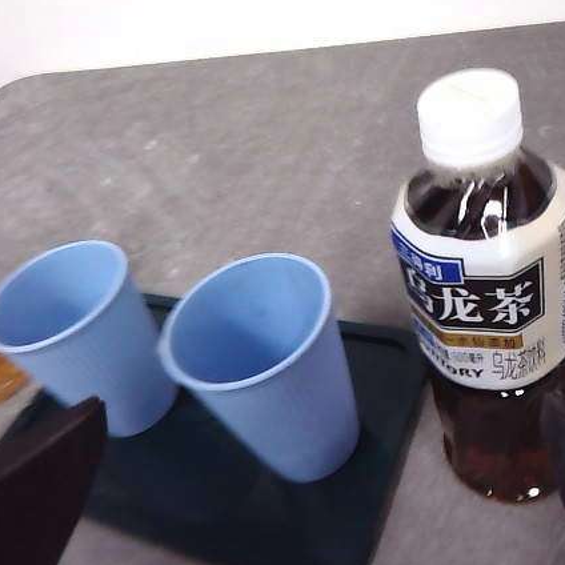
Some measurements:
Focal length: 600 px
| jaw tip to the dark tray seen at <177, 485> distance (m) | 0.26 |
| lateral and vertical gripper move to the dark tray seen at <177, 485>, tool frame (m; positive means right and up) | -0.08, -0.17 |
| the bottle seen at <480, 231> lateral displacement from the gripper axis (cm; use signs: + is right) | 5 |
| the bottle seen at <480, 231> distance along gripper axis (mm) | 67 |
